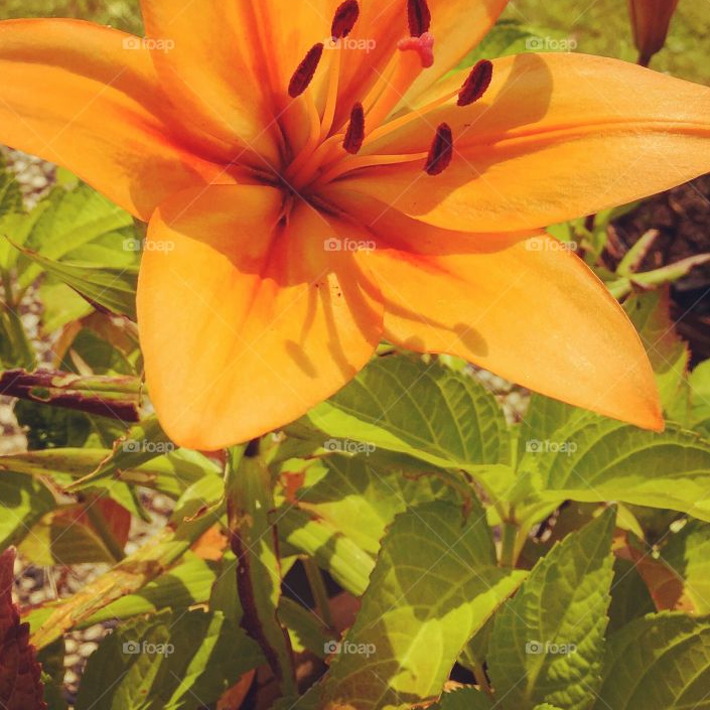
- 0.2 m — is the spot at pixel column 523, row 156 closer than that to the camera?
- Nope.
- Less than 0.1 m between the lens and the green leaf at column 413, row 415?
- Nope.
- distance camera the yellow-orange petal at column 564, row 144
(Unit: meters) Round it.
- About 0.29 m.
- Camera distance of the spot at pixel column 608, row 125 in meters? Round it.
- About 0.29 m.
